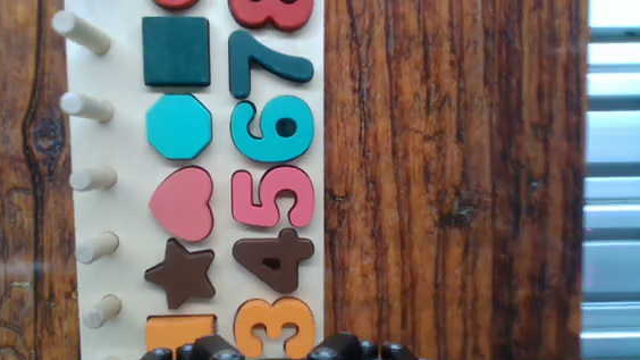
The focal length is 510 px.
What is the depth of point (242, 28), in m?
0.28
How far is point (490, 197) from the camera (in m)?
0.31
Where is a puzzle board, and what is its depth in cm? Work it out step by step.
Pixel: (109, 143)
Endpoints: (74, 197), (322, 197)
Size in pixels = 322 − 74 = 248 px
Actual size ≈ 14.2 cm
Distance from the camera = focal length × actual size / size in pixels = 510 × 14.2 / 248 = 29.2 cm
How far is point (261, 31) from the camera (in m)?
0.28
